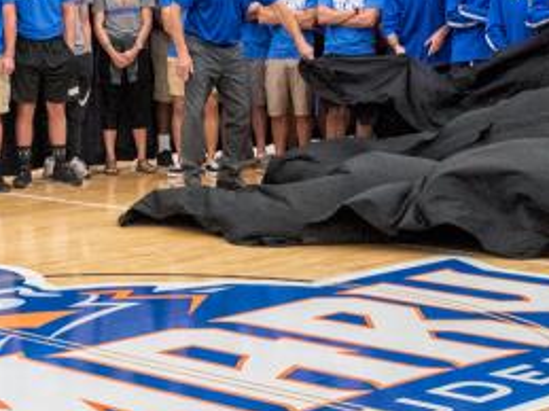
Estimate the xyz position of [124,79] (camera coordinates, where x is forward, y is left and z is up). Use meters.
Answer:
(12.13, 1.13, 0.94)

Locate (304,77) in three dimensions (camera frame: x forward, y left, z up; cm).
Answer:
(1134, -21, 90)

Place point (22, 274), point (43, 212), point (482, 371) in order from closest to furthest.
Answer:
point (482, 371) → point (22, 274) → point (43, 212)

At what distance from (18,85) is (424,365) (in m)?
6.01

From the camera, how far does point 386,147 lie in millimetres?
10121

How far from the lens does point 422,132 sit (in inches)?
425

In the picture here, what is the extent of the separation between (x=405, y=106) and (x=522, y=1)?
41.3 inches

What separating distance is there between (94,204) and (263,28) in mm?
2051

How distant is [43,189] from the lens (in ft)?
36.8

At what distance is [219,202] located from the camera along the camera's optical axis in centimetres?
907

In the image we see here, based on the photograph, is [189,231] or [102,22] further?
[102,22]

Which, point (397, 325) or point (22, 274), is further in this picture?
point (22, 274)

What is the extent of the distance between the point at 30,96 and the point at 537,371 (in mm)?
6273

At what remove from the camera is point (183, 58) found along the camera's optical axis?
35.7ft

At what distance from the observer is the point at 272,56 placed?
1170cm

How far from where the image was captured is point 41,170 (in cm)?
1210

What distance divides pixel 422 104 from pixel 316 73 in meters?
0.80

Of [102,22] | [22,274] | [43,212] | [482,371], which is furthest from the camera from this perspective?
[102,22]

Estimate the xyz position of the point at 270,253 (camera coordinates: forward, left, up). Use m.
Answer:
(8.52, 0.02, -0.25)

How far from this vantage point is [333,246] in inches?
342

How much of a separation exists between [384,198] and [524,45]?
2539mm

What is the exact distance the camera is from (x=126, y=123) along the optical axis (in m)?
12.7

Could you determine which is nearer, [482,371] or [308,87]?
[482,371]
